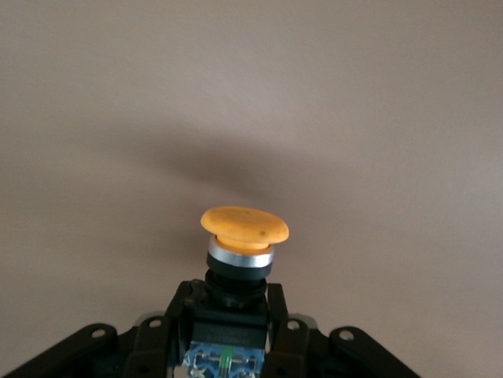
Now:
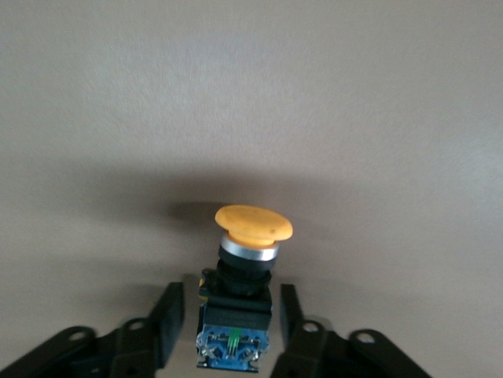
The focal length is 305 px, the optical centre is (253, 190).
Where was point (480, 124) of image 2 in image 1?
[473, 241]
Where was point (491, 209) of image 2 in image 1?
[473, 284]
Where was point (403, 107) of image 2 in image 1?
[433, 230]
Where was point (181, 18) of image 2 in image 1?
[331, 183]
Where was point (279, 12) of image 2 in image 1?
[378, 183]
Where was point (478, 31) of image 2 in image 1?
[478, 196]
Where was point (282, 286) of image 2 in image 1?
on the gripper
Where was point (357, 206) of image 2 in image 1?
[401, 276]
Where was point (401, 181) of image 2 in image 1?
[426, 266]
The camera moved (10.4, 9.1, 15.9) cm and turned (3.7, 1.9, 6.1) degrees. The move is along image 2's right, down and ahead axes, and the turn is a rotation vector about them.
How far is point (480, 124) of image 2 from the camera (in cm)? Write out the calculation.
Match in image 1: (473, 241)
Lens distortion: small
With the camera's turn undone = (473, 241) rotated by (-3.7, -1.9, -6.1) degrees = (465, 237)
Disparity in y = 237 - 124 = 113 px
Pixels from centre = 237 - 190 = 47 px
Depth = (focal length * move down - pixels from centre * move ahead) / disparity = (305 * 9.1 - 47 * 15.9) / 113 = (2775.5 - 747.3) / 113 = 2028.2 / 113 = 17.9 cm
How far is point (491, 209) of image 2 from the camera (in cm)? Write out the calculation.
Match in image 1: (473, 284)
Lens distortion: small
With the camera's turn undone = (473, 284) rotated by (-3.7, -1.9, -6.1) degrees = (472, 280)
Disparity in y = 280 - 209 = 71 px
Pixels from centre = 280 - 190 = 90 px
Depth = (focal length * move down - pixels from centre * move ahead) / disparity = (305 * 9.1 - 90 * 15.9) / 71 = (2775.5 - 1431) / 71 = 1344.5 / 71 = 18.9 cm
